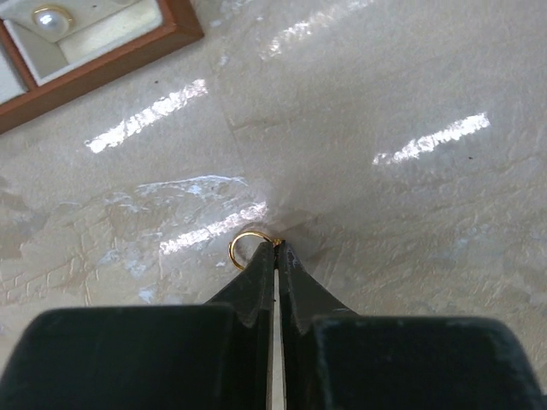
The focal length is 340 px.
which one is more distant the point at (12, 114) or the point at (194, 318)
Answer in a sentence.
The point at (12, 114), it's more distant.
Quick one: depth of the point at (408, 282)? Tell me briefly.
Depth: 14.9 cm.
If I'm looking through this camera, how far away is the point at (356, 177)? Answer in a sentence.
The camera is 13.5 cm from the point at (356, 177).
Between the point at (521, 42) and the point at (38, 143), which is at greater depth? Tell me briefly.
Farther: the point at (38, 143)
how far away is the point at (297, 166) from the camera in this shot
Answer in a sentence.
The camera is 13.7 cm from the point at (297, 166).
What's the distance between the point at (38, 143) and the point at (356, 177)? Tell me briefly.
~14.2 cm
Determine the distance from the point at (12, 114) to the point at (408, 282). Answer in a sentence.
The distance is about 17.6 cm.
